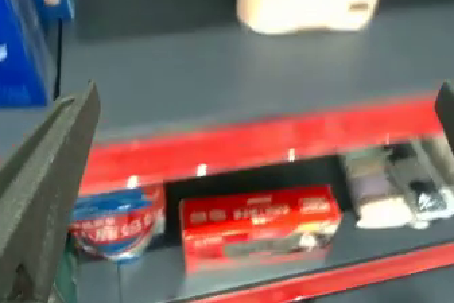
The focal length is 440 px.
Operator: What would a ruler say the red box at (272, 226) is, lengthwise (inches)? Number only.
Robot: 9.3
